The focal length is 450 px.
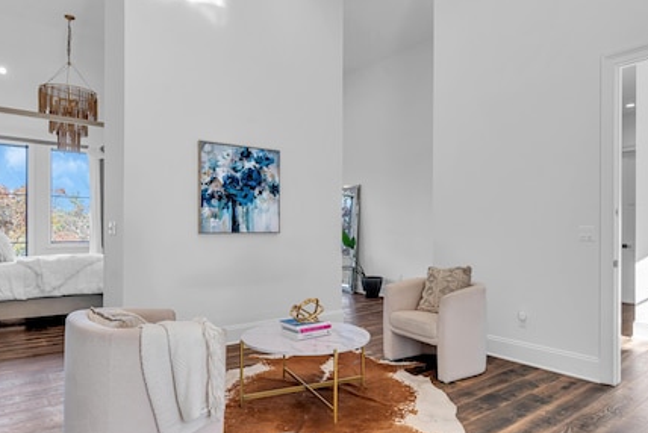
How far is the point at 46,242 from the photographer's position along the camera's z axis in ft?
23.0

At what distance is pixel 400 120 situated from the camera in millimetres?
7274

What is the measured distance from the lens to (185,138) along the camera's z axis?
166 inches

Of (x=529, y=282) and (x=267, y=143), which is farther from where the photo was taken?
(x=267, y=143)

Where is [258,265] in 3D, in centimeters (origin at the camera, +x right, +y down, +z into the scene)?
(-69, 52, 466)

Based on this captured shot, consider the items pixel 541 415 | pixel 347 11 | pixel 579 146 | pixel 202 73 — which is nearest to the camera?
pixel 541 415

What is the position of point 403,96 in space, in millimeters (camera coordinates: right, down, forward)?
(1285, -1934, 7257)

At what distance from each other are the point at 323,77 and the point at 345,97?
3.36 m

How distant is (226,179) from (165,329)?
261 cm

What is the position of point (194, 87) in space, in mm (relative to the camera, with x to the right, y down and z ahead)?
(-1223, -1219, 4293)

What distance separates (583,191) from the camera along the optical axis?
135 inches

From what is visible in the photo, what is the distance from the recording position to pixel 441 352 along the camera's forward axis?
10.7 ft

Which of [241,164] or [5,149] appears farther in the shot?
[5,149]

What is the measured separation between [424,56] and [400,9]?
107 centimetres

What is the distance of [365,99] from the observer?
8.02 metres

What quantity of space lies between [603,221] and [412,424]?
6.91ft

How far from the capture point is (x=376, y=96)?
25.6 feet

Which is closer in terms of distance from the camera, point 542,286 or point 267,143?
point 542,286

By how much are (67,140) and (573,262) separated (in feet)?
18.3

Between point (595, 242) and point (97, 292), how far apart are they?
541cm

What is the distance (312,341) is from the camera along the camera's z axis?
2845 mm

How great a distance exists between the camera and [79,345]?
6.43ft

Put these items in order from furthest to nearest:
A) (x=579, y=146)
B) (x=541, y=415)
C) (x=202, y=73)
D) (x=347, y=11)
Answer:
(x=347, y=11) → (x=202, y=73) → (x=579, y=146) → (x=541, y=415)
